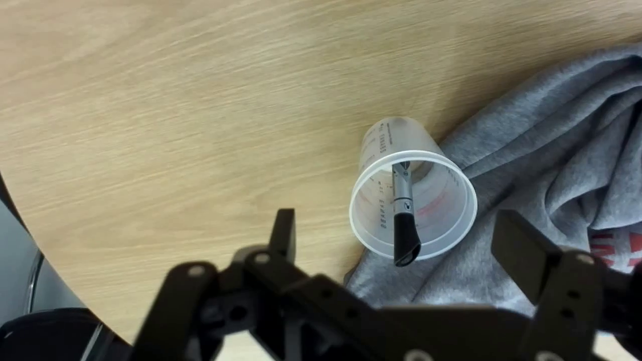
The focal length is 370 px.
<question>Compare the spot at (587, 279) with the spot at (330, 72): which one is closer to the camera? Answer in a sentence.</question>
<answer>The spot at (587, 279) sits closer.</answer>
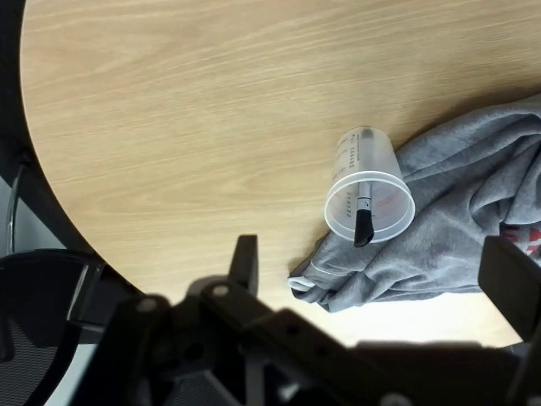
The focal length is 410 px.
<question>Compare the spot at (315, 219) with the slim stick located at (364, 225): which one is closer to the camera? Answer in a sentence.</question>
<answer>The slim stick located at (364, 225) sits closer.</answer>
